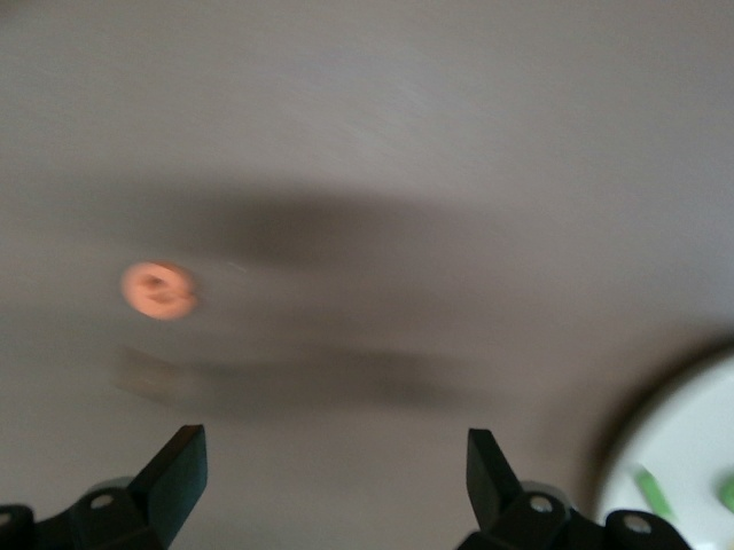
(1) How far does the camera sit from the spot at column 17, row 367? I need it in cm. Just the number.
Solution: 21.8
(2) The spot at column 115, row 426 or the spot at column 14, row 143: which one is farther away from the camera?
Solution: spot at column 115, row 426
(3) What's the distance between the spot at column 501, row 144 and the spot at column 14, row 143? I need it in cm. Just the number.
Solution: 21.8
